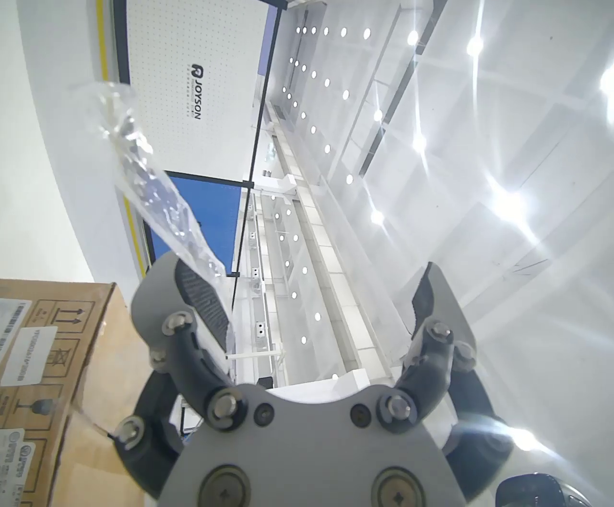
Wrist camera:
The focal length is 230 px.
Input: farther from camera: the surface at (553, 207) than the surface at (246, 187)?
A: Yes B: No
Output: A: Yes
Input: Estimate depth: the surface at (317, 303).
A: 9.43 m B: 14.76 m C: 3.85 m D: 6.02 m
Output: A: 9.43 m
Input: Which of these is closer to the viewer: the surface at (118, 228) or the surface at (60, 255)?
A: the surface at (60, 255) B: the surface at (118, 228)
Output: A: the surface at (60, 255)
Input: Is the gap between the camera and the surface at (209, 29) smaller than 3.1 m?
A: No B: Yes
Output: B: Yes
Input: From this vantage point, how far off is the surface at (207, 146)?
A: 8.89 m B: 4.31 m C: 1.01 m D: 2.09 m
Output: D: 2.09 m
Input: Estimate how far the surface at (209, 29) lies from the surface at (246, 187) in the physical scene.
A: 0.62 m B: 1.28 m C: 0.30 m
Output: B: 1.28 m
